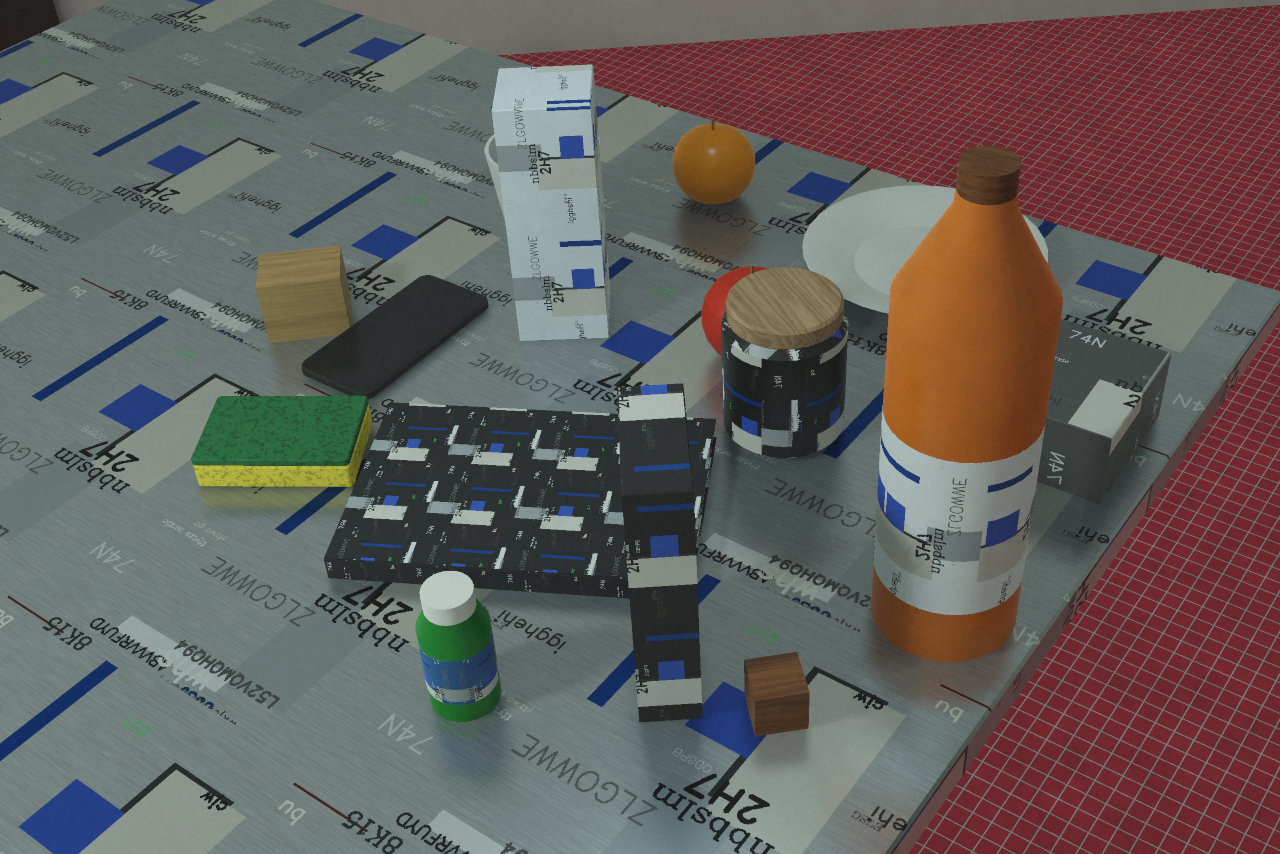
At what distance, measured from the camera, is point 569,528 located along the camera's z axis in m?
1.00

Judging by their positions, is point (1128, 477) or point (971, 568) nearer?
point (971, 568)

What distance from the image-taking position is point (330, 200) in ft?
4.48

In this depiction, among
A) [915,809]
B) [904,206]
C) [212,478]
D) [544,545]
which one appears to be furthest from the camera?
[904,206]

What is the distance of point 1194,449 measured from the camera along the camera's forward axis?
2.40m

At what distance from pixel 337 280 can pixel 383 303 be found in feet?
0.18

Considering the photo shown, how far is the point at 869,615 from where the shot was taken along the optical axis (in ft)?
3.12

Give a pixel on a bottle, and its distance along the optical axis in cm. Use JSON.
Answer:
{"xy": [457, 648], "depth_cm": 86.3}

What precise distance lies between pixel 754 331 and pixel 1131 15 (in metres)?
2.91

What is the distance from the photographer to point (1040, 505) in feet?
3.34

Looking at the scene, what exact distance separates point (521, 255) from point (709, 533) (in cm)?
26.7

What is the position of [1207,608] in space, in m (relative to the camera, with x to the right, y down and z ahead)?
(0.782, 0.250, 2.140)

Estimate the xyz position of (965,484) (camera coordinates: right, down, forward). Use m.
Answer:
(0.174, 0.031, 0.829)

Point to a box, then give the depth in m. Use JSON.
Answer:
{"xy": [553, 200], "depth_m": 1.109}

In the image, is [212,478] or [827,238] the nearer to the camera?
[212,478]

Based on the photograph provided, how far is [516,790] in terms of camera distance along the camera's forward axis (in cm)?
86.1

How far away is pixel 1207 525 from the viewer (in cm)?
226.6

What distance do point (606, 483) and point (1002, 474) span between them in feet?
0.97

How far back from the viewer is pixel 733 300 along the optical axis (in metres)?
1.03
